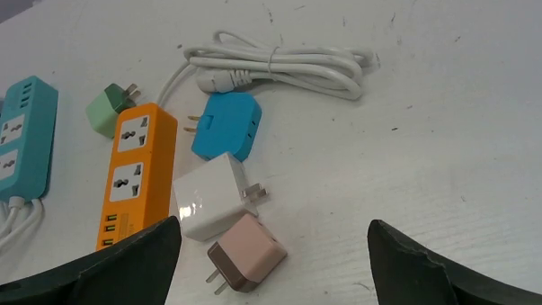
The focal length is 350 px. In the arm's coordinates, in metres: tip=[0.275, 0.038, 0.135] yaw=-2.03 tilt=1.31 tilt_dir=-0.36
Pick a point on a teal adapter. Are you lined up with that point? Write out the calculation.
Teal adapter: at (31, 102)
Spot straight below the gripper: (339, 273)
Offset right in the picture ≈ -0.349 m
Offset up in the picture ≈ 0.209 m
Picture right, in the arm's axes = (cos(yaw), sin(yaw)) = (cos(-2.03), sin(-2.03)) = (-0.443, -0.896)
Picture up, in the arm's axes = (-sin(yaw), cos(yaw)) = (0.896, -0.443)
Move = offset right · picture right + offset up · picture up = -0.349 · (-0.443, -0.896) + 0.209 · (0.896, -0.443) = (0.342, 0.220) m
Target = tip + move = (0.275, 0.038) + (0.342, 0.220) = (0.617, 0.258) m
Length of the move = √(0.342² + 0.220²) = 0.407 m
Lined up (within 0.02 m)? 0.407 ≥ 0.02, so no
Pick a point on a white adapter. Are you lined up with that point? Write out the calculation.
White adapter: at (214, 194)
Spot straight below the gripper: (339, 273)
Offset right in the picture ≈ -0.091 m
Offset up in the picture ≈ 0.061 m
Picture right, in the arm's axes = (cos(yaw), sin(yaw)) = (cos(-2.03), sin(-2.03)) = (-0.443, -0.896)
Picture up, in the arm's axes = (-sin(yaw), cos(yaw)) = (0.896, -0.443)
Move = offset right · picture right + offset up · picture up = -0.091 · (-0.443, -0.896) + 0.061 · (0.896, -0.443) = (0.095, 0.055) m
Target = tip + move = (0.275, 0.038) + (0.095, 0.055) = (0.370, 0.093) m
Length of the move = √(0.095² + 0.055²) = 0.110 m
Lined up (within 0.02 m)? 0.110 ≥ 0.02, so no
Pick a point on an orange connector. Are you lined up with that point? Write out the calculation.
Orange connector: at (138, 187)
Spot straight below the gripper: (339, 273)
Offset right in the picture ≈ -0.166 m
Offset up in the picture ≈ 0.077 m
Picture right, in the arm's axes = (cos(yaw), sin(yaw)) = (cos(-2.03), sin(-2.03)) = (-0.443, -0.896)
Picture up, in the arm's axes = (-sin(yaw), cos(yaw)) = (0.896, -0.443)
Move = offset right · picture right + offset up · picture up = -0.166 · (-0.443, -0.896) + 0.077 · (0.896, -0.443) = (0.143, 0.115) m
Target = tip + move = (0.275, 0.038) + (0.143, 0.115) = (0.418, 0.153) m
Length of the move = √(0.143² + 0.115²) = 0.184 m
Lined up (within 0.02 m)? 0.184 ≥ 0.02, so no
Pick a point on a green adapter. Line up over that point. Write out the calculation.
Green adapter: at (102, 112)
Spot straight below the gripper: (339, 273)
Offset right in the picture ≈ -0.235 m
Offset up in the picture ≈ 0.174 m
Picture right, in the arm's axes = (cos(yaw), sin(yaw)) = (cos(-2.03), sin(-2.03)) = (-0.443, -0.896)
Picture up, in the arm's axes = (-sin(yaw), cos(yaw)) = (0.896, -0.443)
Move = offset right · picture right + offset up · picture up = -0.235 · (-0.443, -0.896) + 0.174 · (0.896, -0.443) = (0.260, 0.133) m
Target = tip + move = (0.275, 0.038) + (0.260, 0.133) = (0.535, 0.171) m
Length of the move = √(0.260² + 0.133²) = 0.292 m
Lined up already (within 0.02 m)? 0.292 ≥ 0.02, so no
